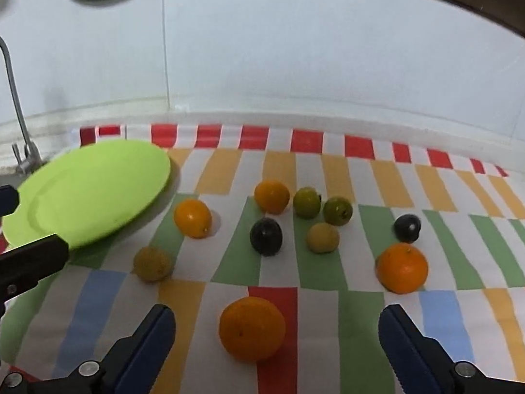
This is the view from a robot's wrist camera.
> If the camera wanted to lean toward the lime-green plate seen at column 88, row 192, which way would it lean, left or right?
Left
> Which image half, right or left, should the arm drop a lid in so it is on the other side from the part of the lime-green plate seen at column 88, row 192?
Right
